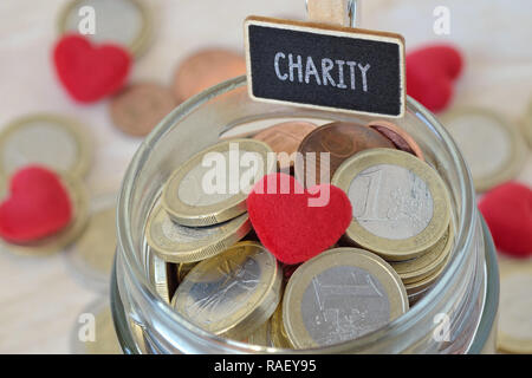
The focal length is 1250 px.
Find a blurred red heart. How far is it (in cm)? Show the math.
Position in the image: (297, 216)
Opposite edges: (247, 208), (348, 226)
Apparent size = √((348 − 247)² + (226 − 208)²) = 103 px
Actual size ≈ 2.0 cm
Depth = focal length × actual size ÷ apparent size = 1250 × 2.0 ÷ 103 = 24.3 cm
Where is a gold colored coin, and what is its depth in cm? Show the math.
Position in the image: (342, 297)
Opposite edges: (283, 318), (399, 278)
Apparent size = √((399 − 283)² + (318 − 278)²) = 123 px
Actual size ≈ 2.3 cm
Depth = focal length × actual size ÷ apparent size = 1250 × 2.3 ÷ 123 = 23.4 cm
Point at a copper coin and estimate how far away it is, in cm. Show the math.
Position in the image: (336, 147)
Opposite edges: (296, 165), (376, 131)
Apparent size = √((376 − 296)² + (165 − 131)²) = 87 px
Actual size ≈ 1.8 cm
Depth = focal length × actual size ÷ apparent size = 1250 × 1.8 ÷ 87 = 25.9 cm
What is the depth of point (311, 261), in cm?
23.8
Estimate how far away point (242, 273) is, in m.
0.239
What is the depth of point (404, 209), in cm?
24.5
